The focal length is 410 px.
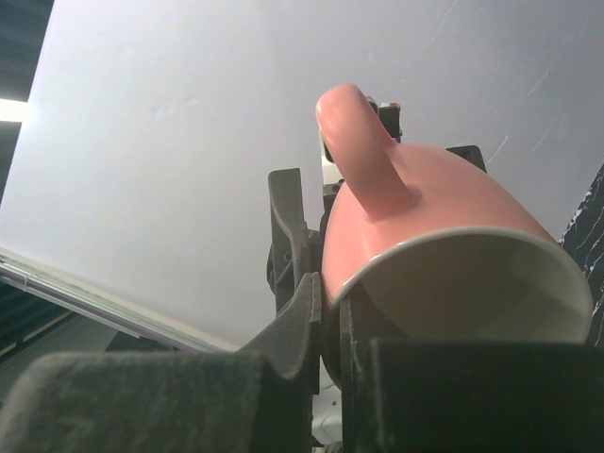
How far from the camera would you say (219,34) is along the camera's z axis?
70.7 centimetres

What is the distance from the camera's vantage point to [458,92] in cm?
67.0

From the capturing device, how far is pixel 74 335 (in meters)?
3.659

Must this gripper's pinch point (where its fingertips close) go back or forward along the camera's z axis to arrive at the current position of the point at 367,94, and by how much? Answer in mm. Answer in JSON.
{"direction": "forward", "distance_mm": 543}

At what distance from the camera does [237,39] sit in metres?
0.704

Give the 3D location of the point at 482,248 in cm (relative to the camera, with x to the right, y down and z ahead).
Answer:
(6.9, 0.9, 15.1)

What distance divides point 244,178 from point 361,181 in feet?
2.155

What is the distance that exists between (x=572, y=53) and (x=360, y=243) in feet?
2.394

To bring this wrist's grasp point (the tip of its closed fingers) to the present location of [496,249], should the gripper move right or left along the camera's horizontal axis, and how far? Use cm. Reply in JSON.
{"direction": "right", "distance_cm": 6.7}

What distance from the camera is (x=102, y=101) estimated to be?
76.1 cm

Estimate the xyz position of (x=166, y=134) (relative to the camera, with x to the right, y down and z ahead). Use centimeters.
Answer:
(-24.0, -16.4, 75.6)

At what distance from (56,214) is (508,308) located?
86.8 cm

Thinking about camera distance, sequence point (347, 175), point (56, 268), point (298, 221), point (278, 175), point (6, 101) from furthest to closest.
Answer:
point (6, 101)
point (56, 268)
point (278, 175)
point (298, 221)
point (347, 175)

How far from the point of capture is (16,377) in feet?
10.489

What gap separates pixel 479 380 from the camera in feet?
0.100

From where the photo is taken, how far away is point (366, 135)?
0.346ft

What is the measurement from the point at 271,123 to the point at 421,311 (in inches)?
24.21

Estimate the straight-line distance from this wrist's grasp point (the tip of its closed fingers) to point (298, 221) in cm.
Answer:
9.0

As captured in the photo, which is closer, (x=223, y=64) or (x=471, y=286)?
(x=471, y=286)

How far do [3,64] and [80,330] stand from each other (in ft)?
7.633

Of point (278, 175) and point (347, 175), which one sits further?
point (278, 175)

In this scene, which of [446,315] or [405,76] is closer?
[446,315]

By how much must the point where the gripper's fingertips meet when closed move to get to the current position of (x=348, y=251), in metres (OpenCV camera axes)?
(0.008, -0.012, -0.032)

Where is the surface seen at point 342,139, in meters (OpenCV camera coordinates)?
(0.011, -0.023, 0.107)

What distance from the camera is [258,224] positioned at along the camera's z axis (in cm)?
76.7

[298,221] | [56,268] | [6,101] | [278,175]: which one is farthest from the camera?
[6,101]

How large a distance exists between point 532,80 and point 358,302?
2.313ft
